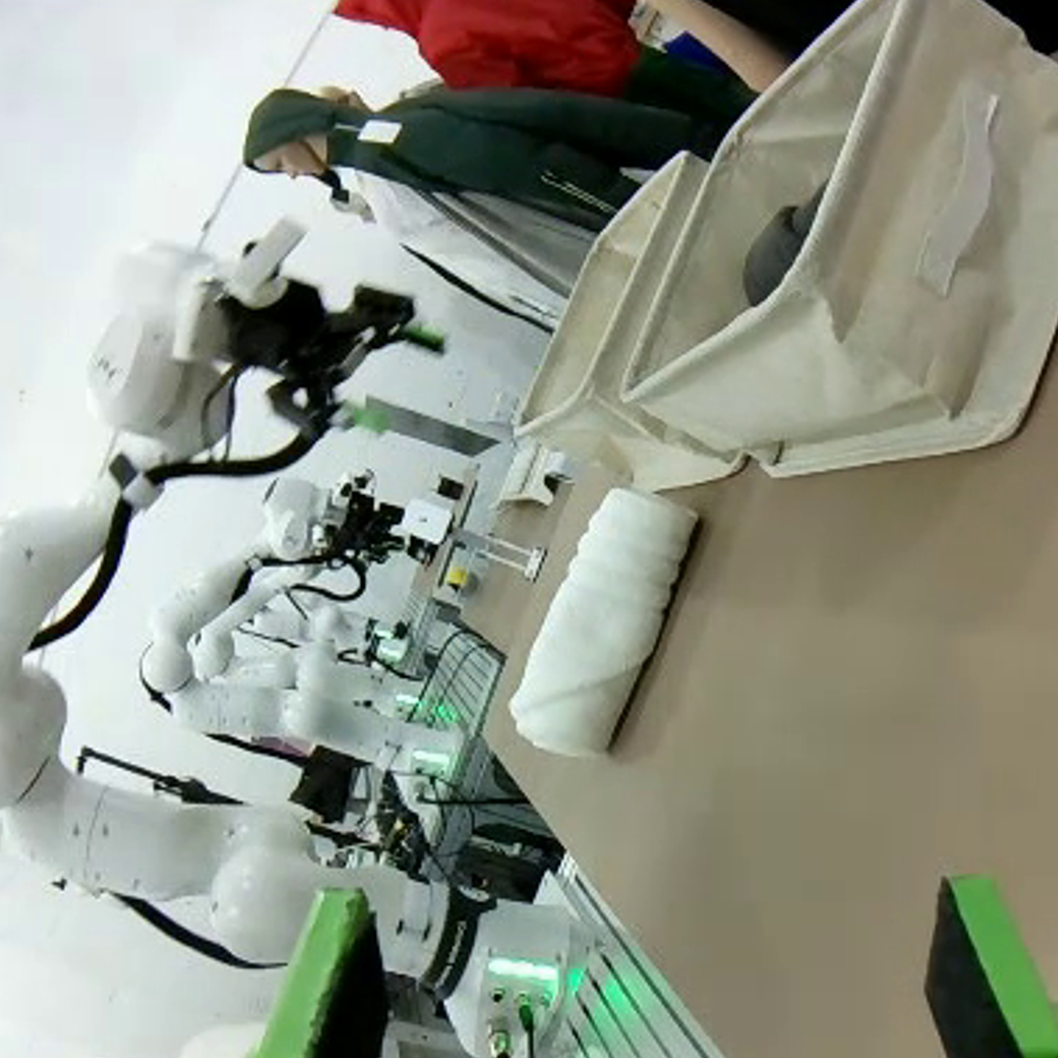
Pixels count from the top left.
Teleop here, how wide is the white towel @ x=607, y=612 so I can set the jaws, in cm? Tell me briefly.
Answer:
My estimate is 8.5 centimeters.
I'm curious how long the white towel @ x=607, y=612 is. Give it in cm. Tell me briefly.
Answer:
Probably 20.7 centimeters.
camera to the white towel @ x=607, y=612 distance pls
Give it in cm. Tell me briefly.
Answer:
74.8 centimeters from the camera.
